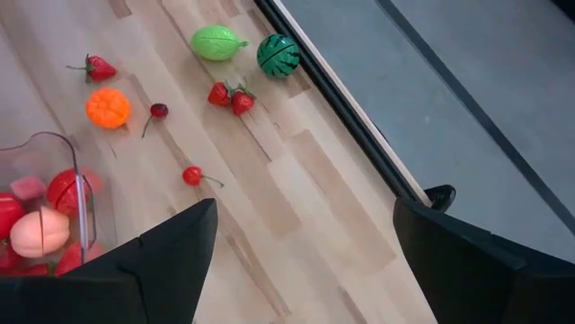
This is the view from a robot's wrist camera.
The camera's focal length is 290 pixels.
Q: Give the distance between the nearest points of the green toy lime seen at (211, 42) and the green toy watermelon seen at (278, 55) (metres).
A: 0.02 m
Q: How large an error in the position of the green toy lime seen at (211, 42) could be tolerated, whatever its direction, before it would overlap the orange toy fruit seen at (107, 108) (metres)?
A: 0.12 m
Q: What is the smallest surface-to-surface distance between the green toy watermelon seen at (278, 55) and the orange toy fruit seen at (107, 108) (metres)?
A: 0.18 m
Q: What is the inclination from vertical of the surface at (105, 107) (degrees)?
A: 83°
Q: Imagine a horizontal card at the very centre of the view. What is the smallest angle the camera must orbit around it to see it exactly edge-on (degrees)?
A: 72°
